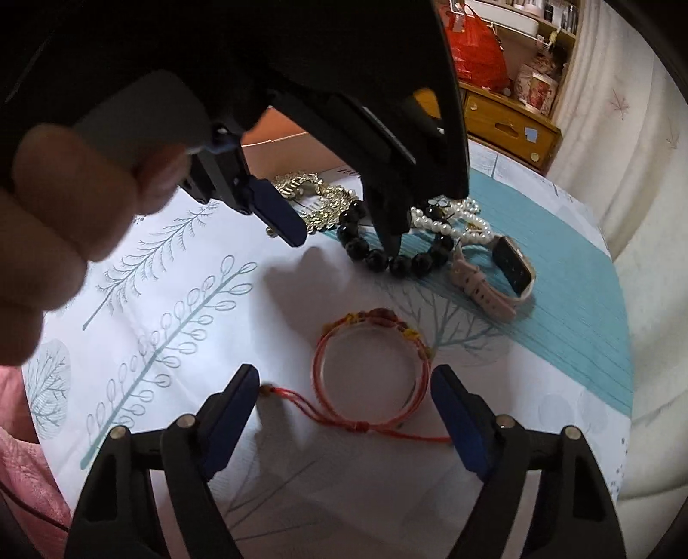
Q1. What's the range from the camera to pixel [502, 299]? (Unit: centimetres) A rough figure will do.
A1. About 15 centimetres from the camera.

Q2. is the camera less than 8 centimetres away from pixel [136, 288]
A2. nope

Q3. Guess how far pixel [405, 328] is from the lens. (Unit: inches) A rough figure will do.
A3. Roughly 6 inches.

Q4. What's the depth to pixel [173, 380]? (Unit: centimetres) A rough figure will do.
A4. Somewhere near 12 centimetres.

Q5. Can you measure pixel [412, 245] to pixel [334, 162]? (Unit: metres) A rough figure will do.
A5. I get 0.12 metres.

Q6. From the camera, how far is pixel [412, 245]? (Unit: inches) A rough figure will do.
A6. That's 8 inches.

